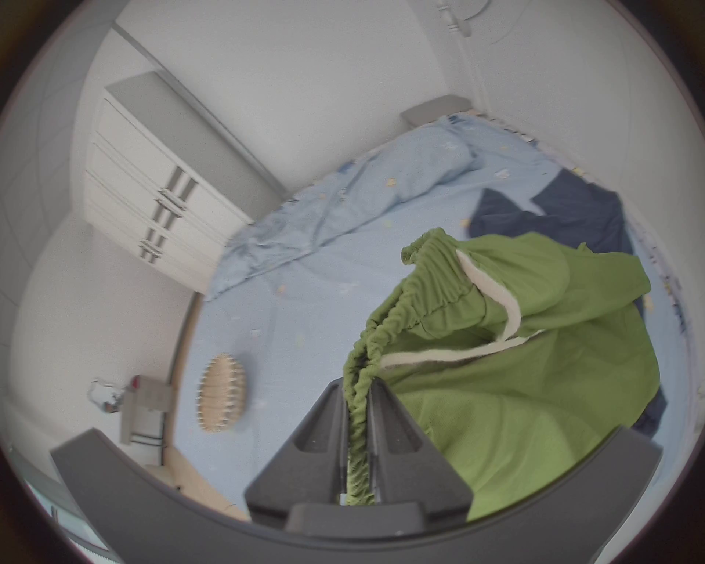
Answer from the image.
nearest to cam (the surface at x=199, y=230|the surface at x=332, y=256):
the surface at x=332, y=256
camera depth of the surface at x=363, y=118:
43 inches
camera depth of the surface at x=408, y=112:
38 inches
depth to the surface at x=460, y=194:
18 inches
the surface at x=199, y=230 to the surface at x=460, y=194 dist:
67 inches
